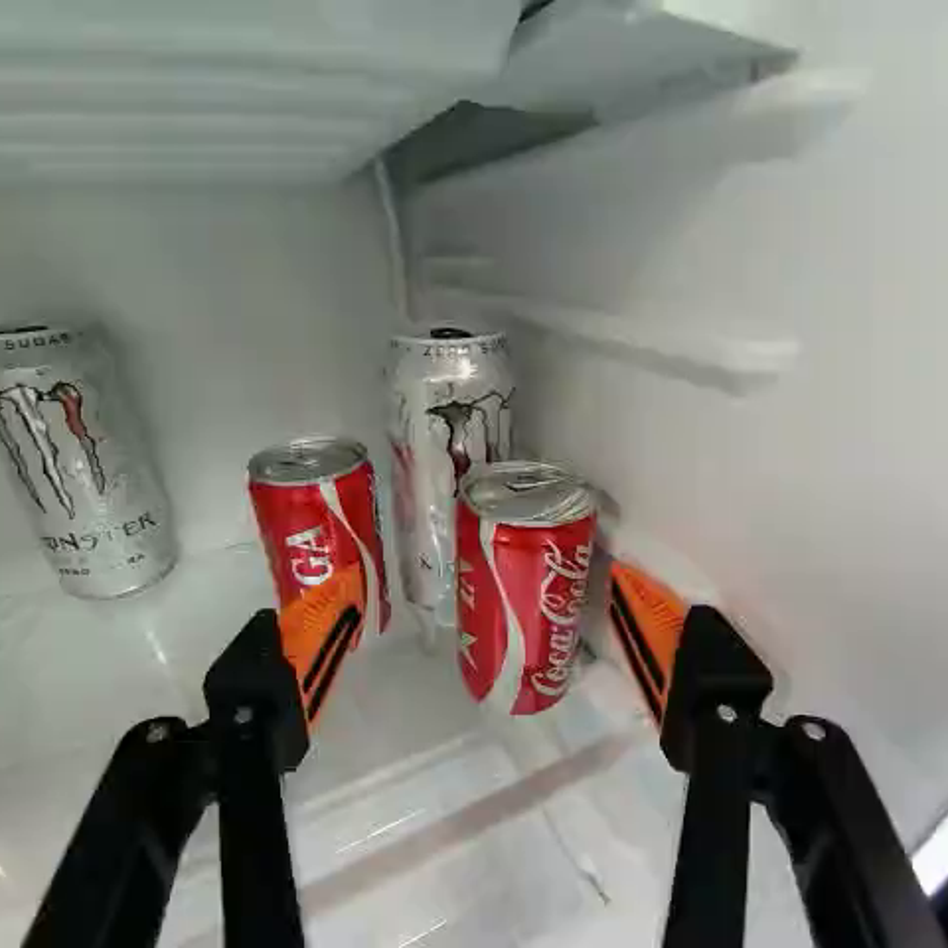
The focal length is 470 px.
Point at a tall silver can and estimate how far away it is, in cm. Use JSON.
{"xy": [52, 403], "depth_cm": 22.9}
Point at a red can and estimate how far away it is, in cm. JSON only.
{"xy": [526, 514], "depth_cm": 17.5}
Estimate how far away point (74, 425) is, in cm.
23.8
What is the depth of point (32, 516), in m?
0.254
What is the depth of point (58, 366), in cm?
22.9
